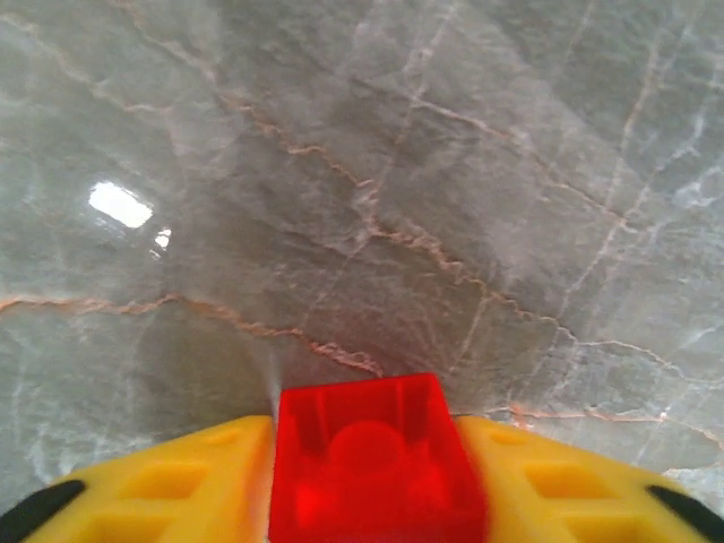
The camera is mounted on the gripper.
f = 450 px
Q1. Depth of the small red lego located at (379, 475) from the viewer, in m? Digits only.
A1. 0.074

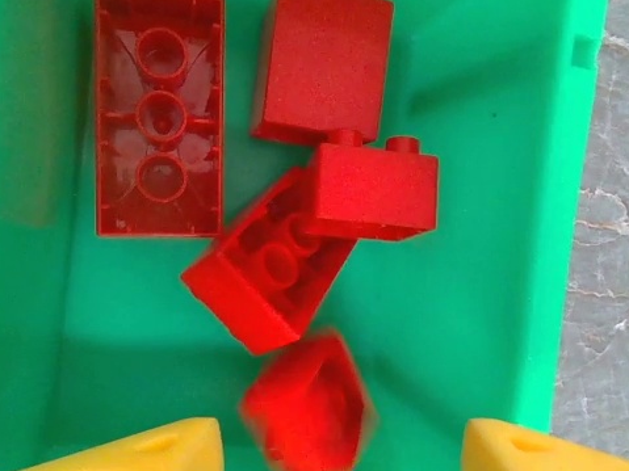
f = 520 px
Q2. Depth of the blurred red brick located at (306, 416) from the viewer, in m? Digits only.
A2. 0.127

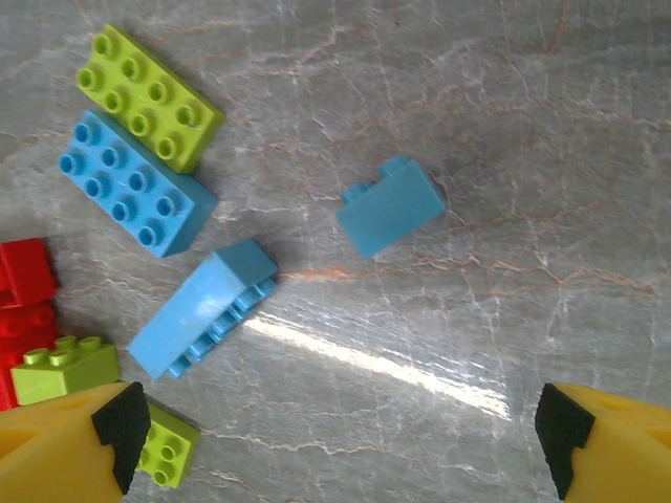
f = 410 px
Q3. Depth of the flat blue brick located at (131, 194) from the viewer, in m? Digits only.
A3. 0.174

